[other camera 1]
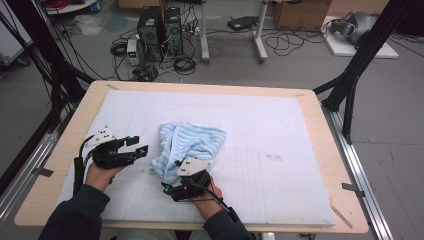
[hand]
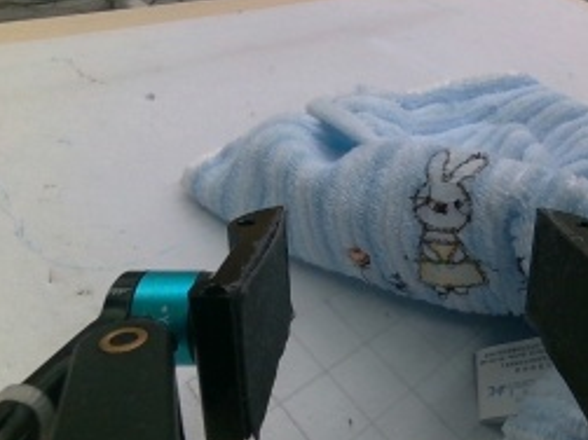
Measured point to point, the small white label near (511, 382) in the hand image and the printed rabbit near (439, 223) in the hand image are 6.2 centimetres apart.
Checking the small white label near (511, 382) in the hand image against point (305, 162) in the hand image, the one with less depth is the small white label near (511, 382) in the hand image.
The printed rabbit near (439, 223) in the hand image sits 17.2 centimetres from the camera.
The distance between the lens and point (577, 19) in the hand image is 50.9 centimetres.
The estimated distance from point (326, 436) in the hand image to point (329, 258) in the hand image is 6.7 centimetres.
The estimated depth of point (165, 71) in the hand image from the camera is 32.8 centimetres.
